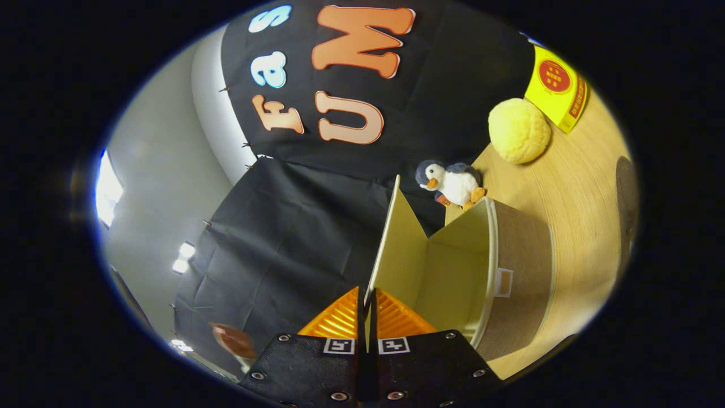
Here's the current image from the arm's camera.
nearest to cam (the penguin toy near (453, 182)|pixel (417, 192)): penguin toy near (453, 182)
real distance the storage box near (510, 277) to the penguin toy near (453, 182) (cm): 40.8
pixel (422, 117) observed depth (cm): 60.1
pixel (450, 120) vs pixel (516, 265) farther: pixel (450, 120)
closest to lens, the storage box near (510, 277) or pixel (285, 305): storage box near (510, 277)
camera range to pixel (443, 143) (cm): 69.1
